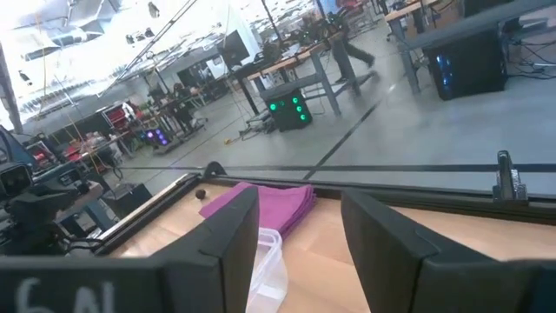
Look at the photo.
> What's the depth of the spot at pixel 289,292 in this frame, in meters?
0.319 meters
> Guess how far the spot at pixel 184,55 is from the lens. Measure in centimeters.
421.2 centimeters
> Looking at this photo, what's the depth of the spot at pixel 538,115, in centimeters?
180.2 centimeters
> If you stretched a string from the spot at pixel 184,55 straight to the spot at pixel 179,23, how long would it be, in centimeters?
43.0 centimeters
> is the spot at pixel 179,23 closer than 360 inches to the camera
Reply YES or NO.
YES
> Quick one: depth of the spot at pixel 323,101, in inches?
138.6 inches
